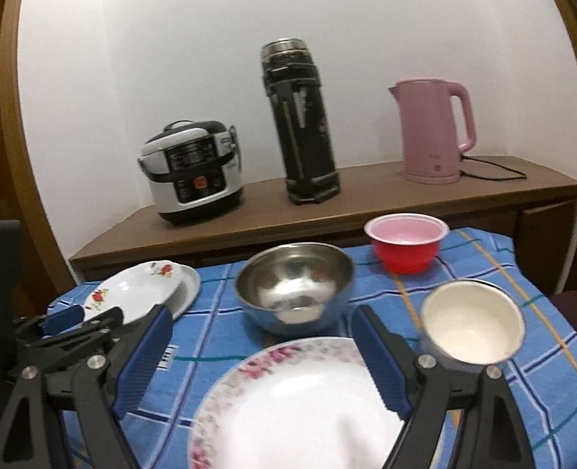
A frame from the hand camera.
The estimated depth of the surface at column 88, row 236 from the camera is 561 millimetres.
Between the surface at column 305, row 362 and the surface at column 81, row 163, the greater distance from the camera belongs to the surface at column 81, row 163.
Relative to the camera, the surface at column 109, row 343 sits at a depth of 130 millimetres.
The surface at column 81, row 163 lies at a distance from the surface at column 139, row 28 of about 530 millimetres.
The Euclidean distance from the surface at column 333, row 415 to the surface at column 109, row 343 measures 170 millimetres.
